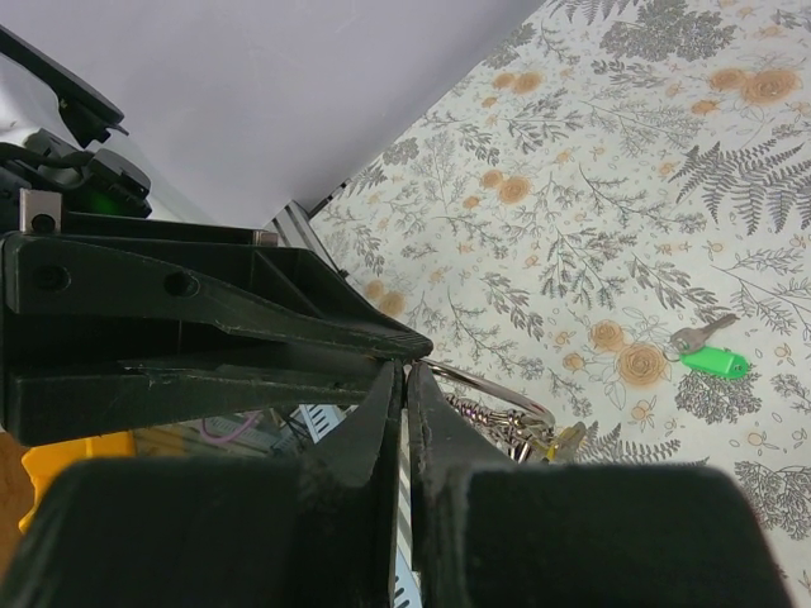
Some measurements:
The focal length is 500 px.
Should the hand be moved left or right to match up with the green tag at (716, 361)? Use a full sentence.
From the hand's current position, the green tag at (716, 361) is to the right.

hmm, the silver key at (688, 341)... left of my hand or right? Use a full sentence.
Relative to the gripper, the silver key at (688, 341) is on the right.

